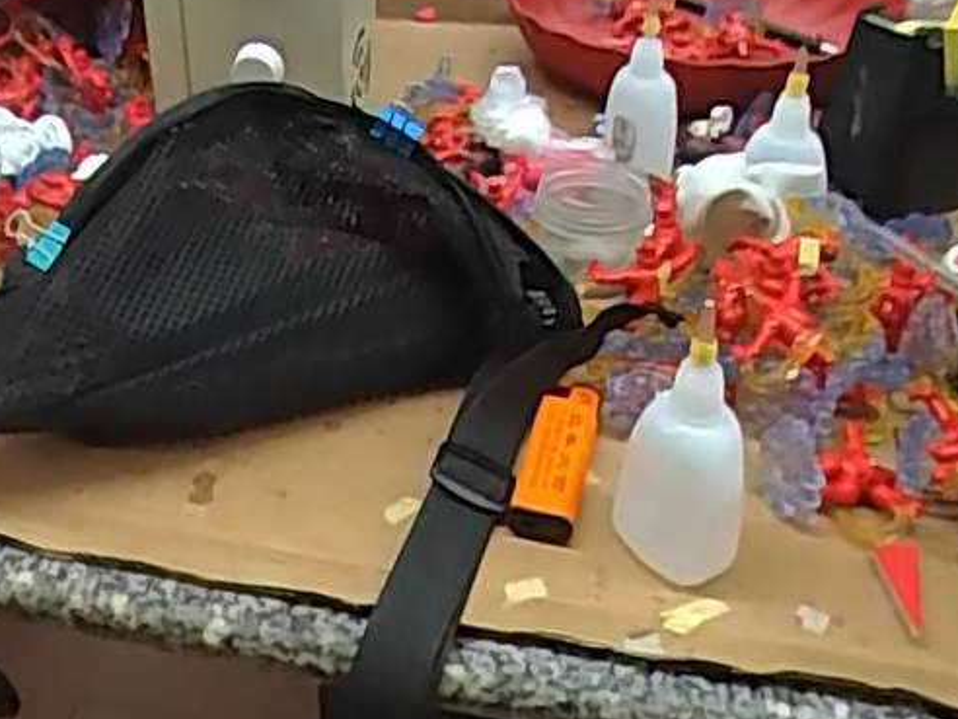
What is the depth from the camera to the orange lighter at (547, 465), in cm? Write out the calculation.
Edge pixels: (573, 385), (536, 540)
Actual size across the view ≈ 6.0 cm
Apparent size = √((573 - 536)² + (540 - 385)²) = 159 px
Focal length ≈ 1210 px
Depth = focal length × actual size / apparent size = 1210 × 6.0 / 159 = 45.7 cm
